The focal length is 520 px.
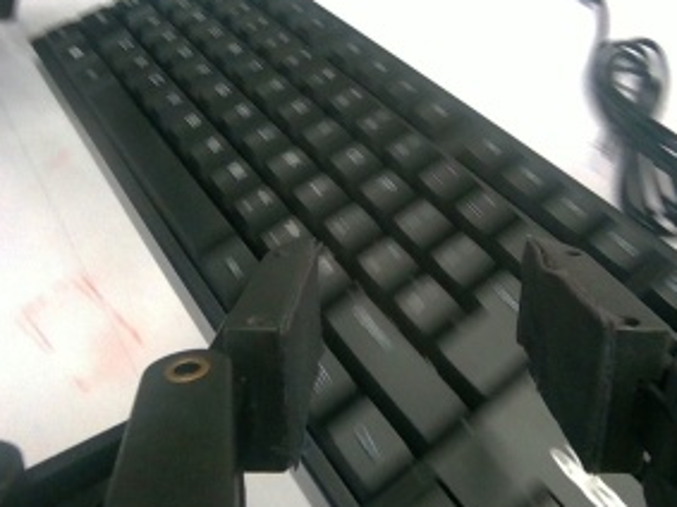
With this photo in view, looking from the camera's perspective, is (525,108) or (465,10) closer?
(525,108)

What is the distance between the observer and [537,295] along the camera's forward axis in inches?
3.55

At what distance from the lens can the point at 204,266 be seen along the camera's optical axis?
175 millimetres

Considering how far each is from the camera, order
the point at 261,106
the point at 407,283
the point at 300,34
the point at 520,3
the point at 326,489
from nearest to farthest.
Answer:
the point at 326,489 → the point at 407,283 → the point at 261,106 → the point at 300,34 → the point at 520,3

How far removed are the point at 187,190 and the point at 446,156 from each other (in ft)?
0.315

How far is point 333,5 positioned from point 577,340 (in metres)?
0.271

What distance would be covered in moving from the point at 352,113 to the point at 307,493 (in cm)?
13.7

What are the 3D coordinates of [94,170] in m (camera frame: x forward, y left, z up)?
(0.235, 0.106, 0.036)

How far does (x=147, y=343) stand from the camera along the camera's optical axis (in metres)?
0.181

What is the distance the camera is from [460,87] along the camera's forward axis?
9.60 inches

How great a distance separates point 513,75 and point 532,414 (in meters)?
0.174

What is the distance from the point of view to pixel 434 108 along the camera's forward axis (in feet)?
0.662

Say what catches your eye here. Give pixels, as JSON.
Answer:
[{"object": "coiled USB cable", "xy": [647, 144]}]

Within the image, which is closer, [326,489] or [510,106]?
[326,489]

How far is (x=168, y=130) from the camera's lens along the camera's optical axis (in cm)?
21.8

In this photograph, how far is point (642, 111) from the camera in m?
0.208

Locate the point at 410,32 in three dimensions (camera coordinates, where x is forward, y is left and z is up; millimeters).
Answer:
(274, -39, 118)

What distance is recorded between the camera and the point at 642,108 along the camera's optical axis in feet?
0.699
